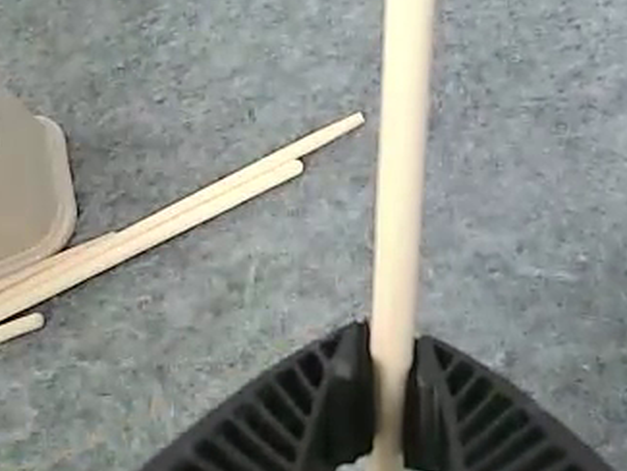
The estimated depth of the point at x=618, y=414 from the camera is 241 mm.
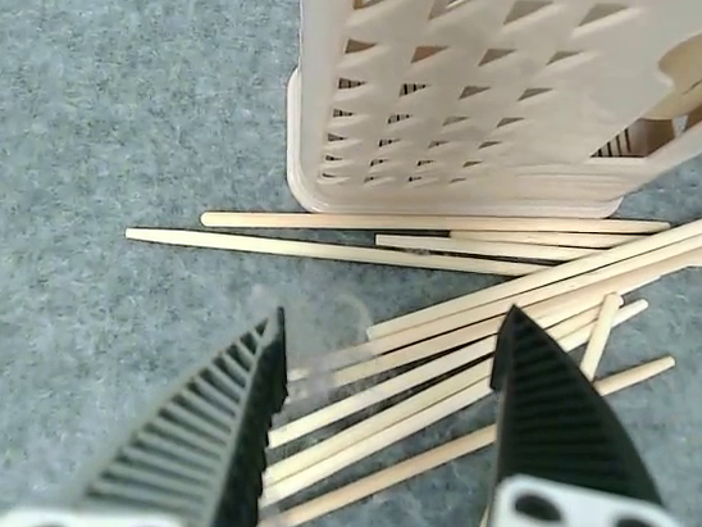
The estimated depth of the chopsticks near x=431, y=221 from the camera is 214 mm.
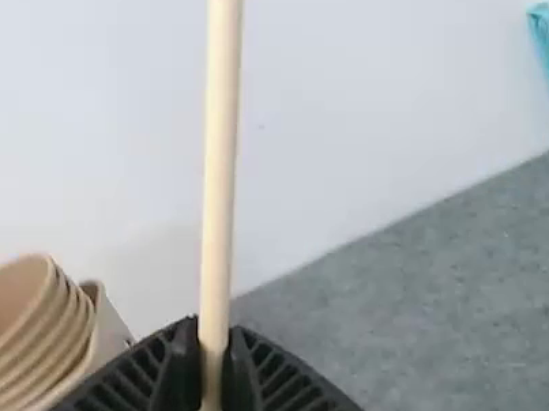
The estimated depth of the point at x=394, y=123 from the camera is 477 mm.
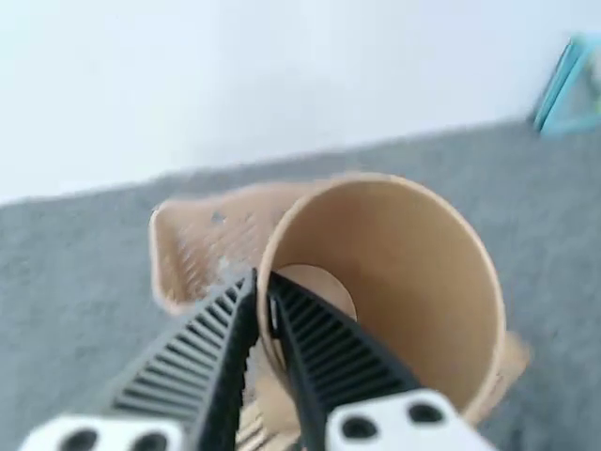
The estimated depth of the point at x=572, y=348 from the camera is 376 mm.
